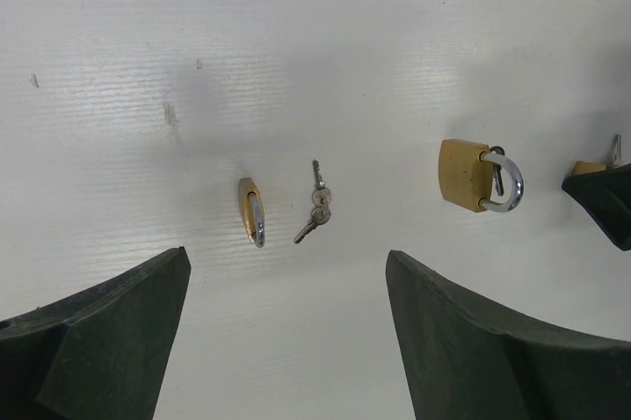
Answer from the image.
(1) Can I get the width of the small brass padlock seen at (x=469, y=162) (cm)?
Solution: Roughly 4.6 centimetres
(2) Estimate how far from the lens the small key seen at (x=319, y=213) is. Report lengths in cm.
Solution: Roughly 27.9 centimetres
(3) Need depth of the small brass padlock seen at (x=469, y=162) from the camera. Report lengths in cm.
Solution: Roughly 26.0 centimetres
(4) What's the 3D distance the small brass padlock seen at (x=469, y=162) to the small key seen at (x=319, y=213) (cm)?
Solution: Roughly 11.0 centimetres
